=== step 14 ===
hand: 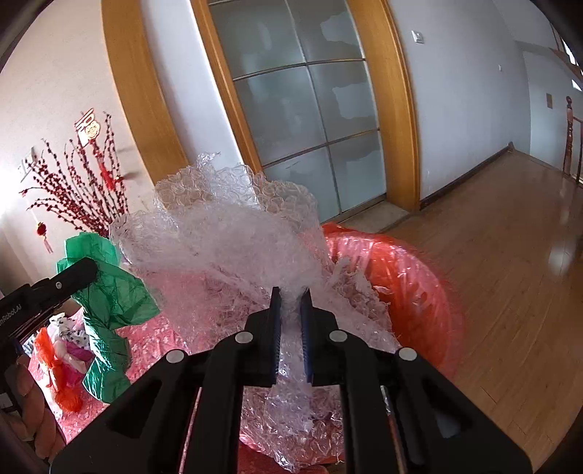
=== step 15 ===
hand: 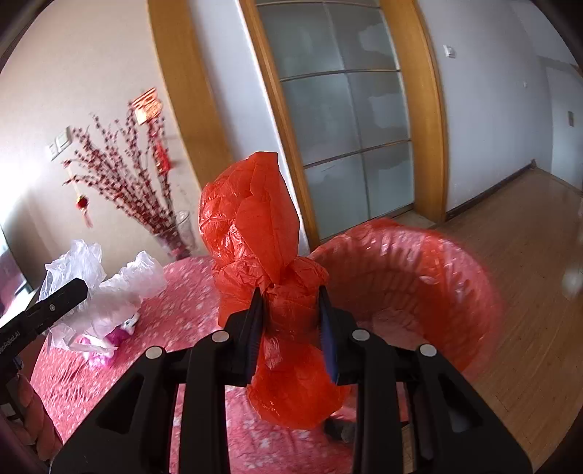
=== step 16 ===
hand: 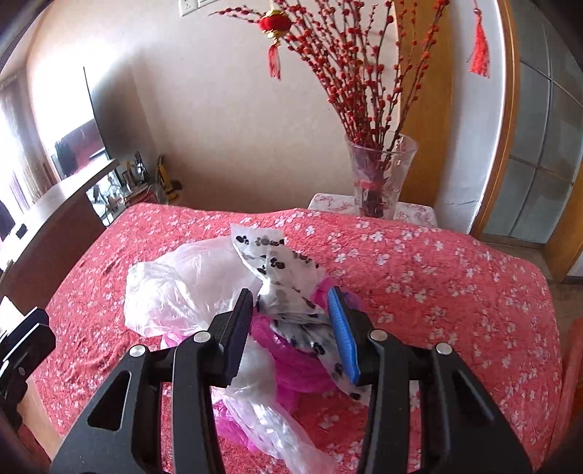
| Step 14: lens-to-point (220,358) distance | 0.06 m. |
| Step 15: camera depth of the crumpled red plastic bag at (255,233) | 0.11 m. |
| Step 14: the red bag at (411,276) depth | 0.25 m. |
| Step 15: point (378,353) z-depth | 0.07 m. |
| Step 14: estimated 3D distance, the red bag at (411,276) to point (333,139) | 1.21 m. |
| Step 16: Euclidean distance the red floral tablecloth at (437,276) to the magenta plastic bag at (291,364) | 0.15 m. |
